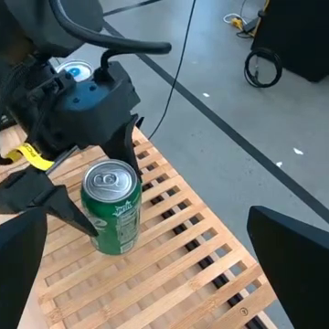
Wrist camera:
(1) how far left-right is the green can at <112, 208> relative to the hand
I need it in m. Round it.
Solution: Left by 0.02m.
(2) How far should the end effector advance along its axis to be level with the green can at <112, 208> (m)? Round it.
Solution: About 0.16m.
